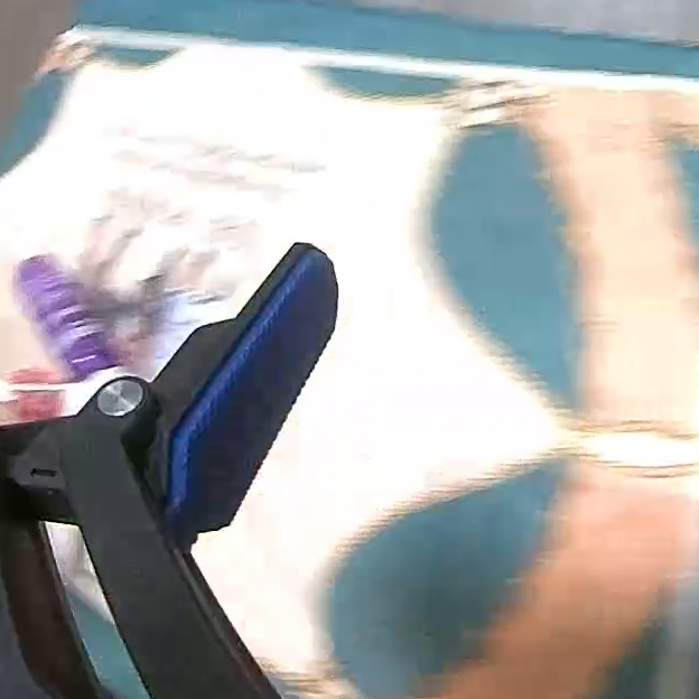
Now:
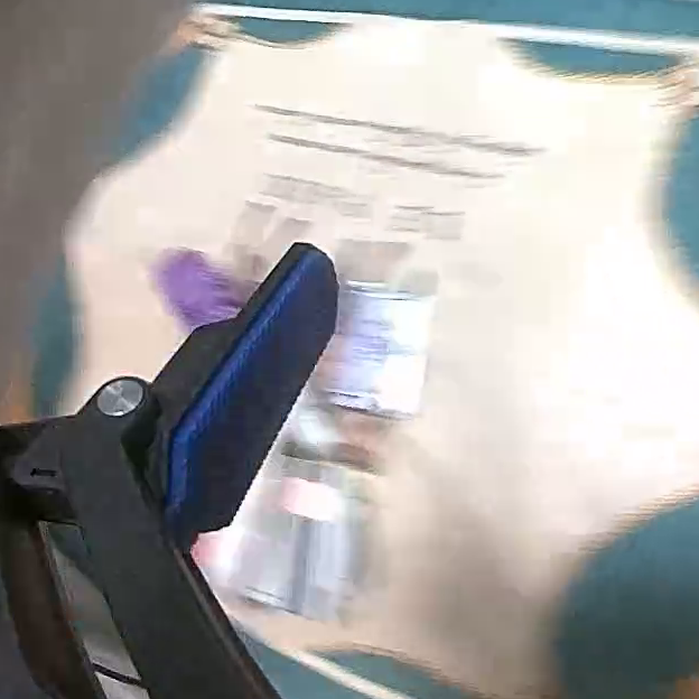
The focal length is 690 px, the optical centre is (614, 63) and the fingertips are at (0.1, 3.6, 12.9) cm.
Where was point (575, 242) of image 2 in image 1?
[352, 254]
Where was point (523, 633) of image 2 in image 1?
[304, 614]
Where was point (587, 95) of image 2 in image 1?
[376, 116]
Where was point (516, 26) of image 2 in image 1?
[322, 51]
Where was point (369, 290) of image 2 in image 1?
[183, 295]
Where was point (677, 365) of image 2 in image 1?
[433, 373]
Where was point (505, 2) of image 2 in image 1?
[315, 28]
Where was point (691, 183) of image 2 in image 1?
[458, 200]
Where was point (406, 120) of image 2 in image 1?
[221, 139]
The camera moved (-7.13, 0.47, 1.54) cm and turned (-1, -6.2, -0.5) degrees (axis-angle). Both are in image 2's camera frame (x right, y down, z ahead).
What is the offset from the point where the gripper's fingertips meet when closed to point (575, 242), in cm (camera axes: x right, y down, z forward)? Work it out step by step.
In image 1: (352, 254)
Lens distortion: too large to triangulate
Estimated depth ≈ 28.7 cm
Right of the camera ≈ -1.7 cm
Down from the camera ≈ 7.7 cm
From the fingertips = (right, down, depth) - fingertips = (-1.7, 7.7, 28.7) - (0.1, 3.6, 12.9) = (-1.8, 4.1, 15.8) cm
Would closing now pinch that exact spot? no
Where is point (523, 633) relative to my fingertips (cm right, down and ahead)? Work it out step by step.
In image 1: (304, 614)
Lens distortion: too large to triangulate
Estimated depth ≈ 19.2 cm
Right of the camera ≈ -3.4 cm
Down from the camera ≈ 21.5 cm
From the fingertips = (right, down, depth) - fingertips = (-3.4, 21.5, 19.2) - (0.1, 3.6, 12.9) = (-3.5, 17.9, 6.3) cm
Would closing now pinch that exact spot? no
